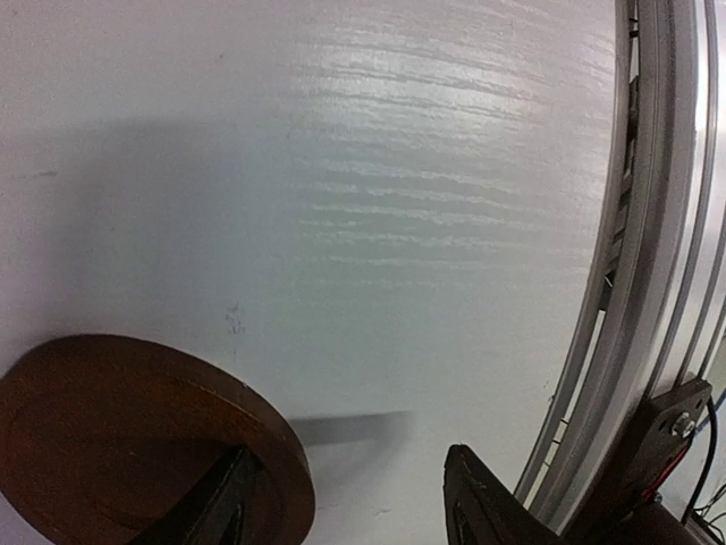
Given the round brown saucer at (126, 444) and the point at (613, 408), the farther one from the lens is the point at (613, 408).
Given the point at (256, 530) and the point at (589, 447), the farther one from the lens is the point at (589, 447).
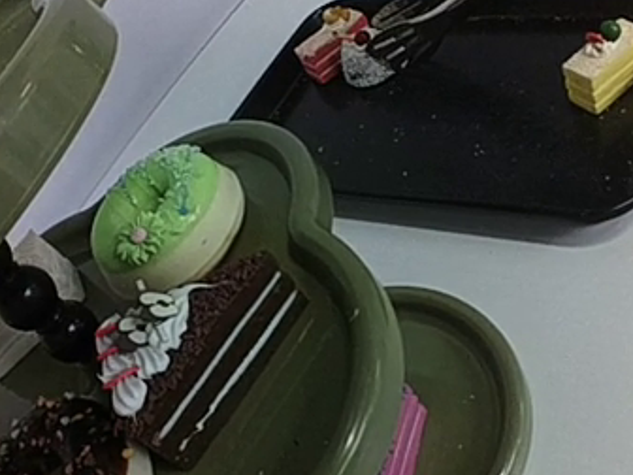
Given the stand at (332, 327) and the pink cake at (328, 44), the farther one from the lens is the pink cake.
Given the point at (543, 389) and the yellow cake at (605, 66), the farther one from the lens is the yellow cake at (605, 66).
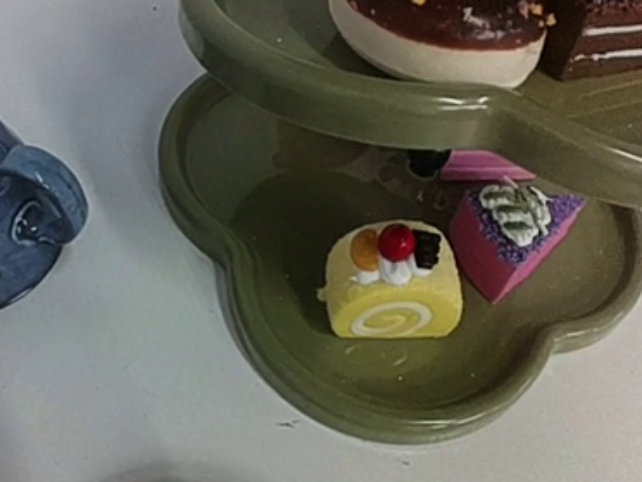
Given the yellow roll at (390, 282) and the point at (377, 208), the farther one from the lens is the point at (377, 208).
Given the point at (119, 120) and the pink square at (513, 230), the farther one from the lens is the point at (119, 120).
